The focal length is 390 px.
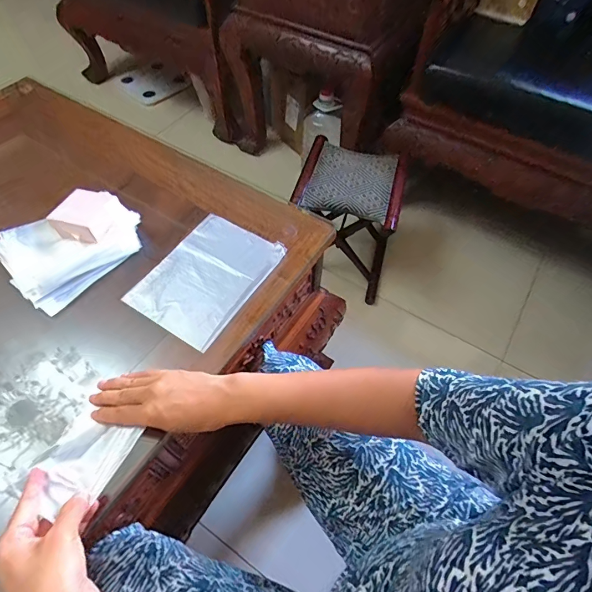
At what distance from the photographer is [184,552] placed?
1.562 feet

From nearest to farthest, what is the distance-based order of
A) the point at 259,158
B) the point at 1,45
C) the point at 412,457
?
the point at 412,457 < the point at 259,158 < the point at 1,45

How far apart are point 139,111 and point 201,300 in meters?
1.82

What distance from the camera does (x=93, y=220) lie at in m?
0.59

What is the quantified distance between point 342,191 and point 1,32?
1.95 metres

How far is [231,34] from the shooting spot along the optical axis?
1.38 metres

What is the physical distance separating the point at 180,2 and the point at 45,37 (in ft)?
2.80

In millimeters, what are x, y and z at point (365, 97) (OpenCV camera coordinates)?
(220, -631, 1241)

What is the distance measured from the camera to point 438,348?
4.213 feet

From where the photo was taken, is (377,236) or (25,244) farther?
(377,236)

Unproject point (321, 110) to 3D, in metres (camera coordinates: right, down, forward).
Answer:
(0.092, -0.666, 1.396)

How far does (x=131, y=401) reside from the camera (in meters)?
0.42

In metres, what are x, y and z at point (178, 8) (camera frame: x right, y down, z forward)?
(-0.445, -1.094, 1.481)

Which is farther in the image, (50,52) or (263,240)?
(50,52)

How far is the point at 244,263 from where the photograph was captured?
0.58 metres

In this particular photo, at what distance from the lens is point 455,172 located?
1.16 m

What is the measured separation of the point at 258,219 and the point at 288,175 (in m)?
1.09

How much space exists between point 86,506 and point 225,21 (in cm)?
152.3

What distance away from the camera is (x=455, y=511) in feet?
1.56

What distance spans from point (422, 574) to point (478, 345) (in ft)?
3.23

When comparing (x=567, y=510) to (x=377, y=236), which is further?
(x=377, y=236)

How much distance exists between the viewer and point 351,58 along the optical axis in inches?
46.24

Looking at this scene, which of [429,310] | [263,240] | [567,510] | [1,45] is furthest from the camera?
[1,45]
